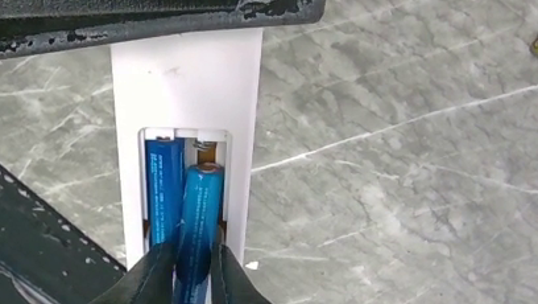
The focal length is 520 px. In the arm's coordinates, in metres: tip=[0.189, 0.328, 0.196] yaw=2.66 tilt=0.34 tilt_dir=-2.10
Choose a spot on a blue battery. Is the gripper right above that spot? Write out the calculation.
Blue battery: pixel (205, 177)
Going straight down, the gripper lands at: (188, 252)
Gap right in the picture ~ 0.005 m
Gap up in the picture ~ 0.023 m
Picture right, in the arm's axes = (cos(yaw), sin(yaw)) = (cos(2.66), sin(2.66)) = (-0.886, 0.463)
Picture up, in the arm's axes = (-sin(yaw), cos(yaw)) = (-0.463, -0.886)
Move = gap right * picture right + gap up * picture up = 0.005 * (-0.886, 0.463) + 0.023 * (-0.463, -0.886) = (-0.015, -0.018) m
New position = tip + move = (0.189, 0.328) + (-0.015, -0.018) = (0.174, 0.310) m
Distance to move = sqrt((-0.015)**2 + (-0.018)**2) = 0.023 m
Lined up (within 0.02 m)? 0.023 >= 0.02, so no
